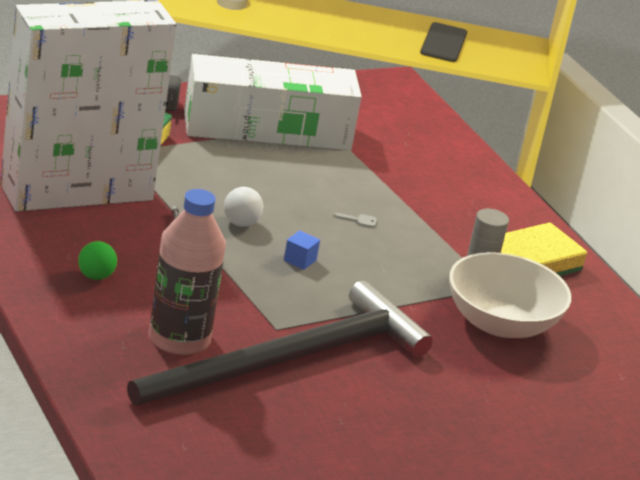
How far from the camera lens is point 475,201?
2.327 metres

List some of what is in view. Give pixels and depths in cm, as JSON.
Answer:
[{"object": "key", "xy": [360, 219], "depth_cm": 223.8}, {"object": "box", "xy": [271, 102], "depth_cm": 233.7}]

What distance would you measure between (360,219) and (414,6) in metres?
2.499

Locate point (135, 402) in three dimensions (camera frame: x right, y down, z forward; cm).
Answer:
(-17.7, 15.5, 187.1)

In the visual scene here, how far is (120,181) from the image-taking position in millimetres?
2178

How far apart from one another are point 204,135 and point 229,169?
0.079m

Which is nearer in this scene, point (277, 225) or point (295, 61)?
point (277, 225)

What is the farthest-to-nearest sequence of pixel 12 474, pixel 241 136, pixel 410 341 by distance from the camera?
pixel 12 474, pixel 241 136, pixel 410 341

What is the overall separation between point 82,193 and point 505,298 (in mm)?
481

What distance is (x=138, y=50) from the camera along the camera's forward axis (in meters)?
2.095

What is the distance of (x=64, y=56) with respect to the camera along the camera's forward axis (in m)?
2.062

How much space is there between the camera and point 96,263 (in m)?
2.028

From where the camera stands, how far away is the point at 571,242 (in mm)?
2227

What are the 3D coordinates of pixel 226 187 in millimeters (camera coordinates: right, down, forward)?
(-108, -61, 2258)

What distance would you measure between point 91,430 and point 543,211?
0.724 metres

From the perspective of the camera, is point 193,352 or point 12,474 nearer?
point 193,352

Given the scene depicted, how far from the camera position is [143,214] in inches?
85.87

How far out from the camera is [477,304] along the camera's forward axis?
83.58 inches
